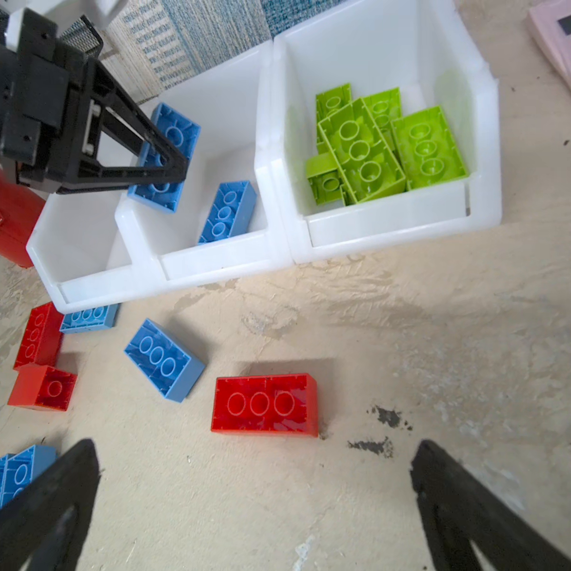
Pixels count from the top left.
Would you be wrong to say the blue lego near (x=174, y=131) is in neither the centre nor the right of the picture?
no

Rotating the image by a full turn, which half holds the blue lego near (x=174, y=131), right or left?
left

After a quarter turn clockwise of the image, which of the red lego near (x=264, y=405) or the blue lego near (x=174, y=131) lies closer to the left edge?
the red lego

